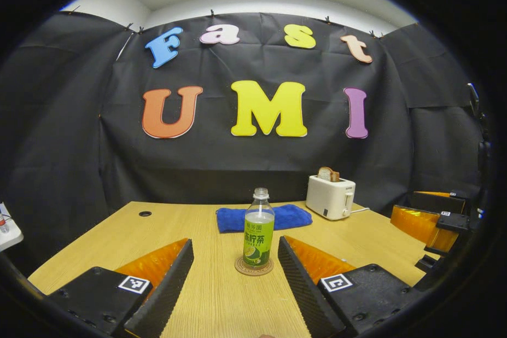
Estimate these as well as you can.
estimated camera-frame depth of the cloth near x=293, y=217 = 55.4 cm
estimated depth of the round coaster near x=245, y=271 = 31.7 cm
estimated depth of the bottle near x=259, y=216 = 30.3 cm
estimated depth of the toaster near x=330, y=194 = 55.6 cm
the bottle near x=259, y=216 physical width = 5.3 cm
